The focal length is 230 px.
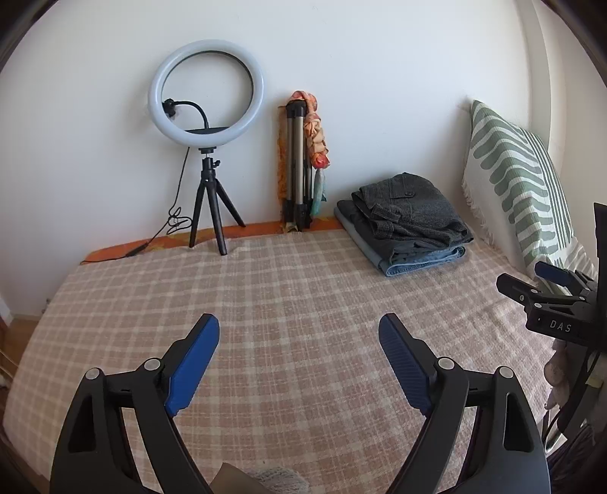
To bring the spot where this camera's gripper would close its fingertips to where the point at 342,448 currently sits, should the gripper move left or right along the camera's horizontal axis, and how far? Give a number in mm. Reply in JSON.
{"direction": "right", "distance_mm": 43}

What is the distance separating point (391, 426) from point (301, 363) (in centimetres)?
13.6

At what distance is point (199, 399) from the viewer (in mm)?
215

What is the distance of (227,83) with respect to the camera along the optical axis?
395mm

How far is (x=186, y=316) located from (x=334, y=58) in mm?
617

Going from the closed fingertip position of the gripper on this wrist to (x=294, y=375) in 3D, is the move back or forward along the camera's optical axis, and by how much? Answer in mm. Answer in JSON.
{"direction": "forward", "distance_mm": 121}

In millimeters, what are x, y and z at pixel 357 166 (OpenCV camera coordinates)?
(149, -224, 568)

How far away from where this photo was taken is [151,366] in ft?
0.211

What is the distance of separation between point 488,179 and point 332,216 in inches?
19.50

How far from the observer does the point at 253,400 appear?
8.76 inches

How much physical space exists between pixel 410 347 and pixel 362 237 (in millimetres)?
404

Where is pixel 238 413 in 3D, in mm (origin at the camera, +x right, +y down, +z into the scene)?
(-67, 177, 207)

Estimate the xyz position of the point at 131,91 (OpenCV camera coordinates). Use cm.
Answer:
(-39.8, -38.2, 34.2)

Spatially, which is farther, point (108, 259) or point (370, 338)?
point (108, 259)

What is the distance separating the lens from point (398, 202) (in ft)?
1.605

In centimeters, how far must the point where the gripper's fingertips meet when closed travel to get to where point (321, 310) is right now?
22.1

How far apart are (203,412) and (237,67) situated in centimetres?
60.9

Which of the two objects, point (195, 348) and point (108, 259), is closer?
point (195, 348)

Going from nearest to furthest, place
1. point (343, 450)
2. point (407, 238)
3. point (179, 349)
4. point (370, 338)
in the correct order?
point (179, 349)
point (343, 450)
point (370, 338)
point (407, 238)

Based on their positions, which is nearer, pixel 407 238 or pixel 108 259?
pixel 407 238

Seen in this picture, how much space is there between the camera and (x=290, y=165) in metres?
0.499

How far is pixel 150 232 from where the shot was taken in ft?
1.799

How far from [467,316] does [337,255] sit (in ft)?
0.915

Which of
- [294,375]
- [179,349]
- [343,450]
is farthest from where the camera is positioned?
[294,375]

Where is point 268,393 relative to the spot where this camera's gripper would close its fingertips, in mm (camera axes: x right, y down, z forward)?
(-36, 126, 100)

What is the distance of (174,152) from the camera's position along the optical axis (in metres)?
0.460

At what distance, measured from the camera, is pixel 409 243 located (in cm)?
37.9
